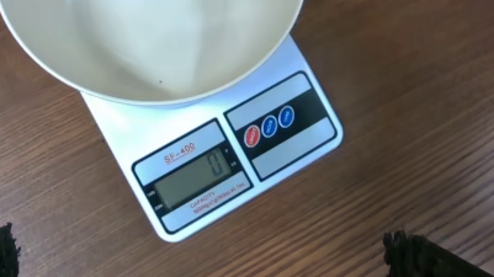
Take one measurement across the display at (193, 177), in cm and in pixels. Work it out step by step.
Actual span ≈ 5.1 cm
Opposite edges: (160, 197), (225, 159)
Span in the image = √((225 − 160)² + (197 − 159)²) = 75 px
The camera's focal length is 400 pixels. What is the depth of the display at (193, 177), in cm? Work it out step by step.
Depth = focal length × actual span / span in the image = 400 × 5.1 / 75 = 27.2 cm
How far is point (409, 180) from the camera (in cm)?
30.7
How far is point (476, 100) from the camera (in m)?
0.322
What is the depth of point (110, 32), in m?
0.268
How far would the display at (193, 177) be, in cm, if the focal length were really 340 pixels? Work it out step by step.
Depth = focal length × actual span / span in the image = 340 × 5.1 / 75 = 23.1 cm
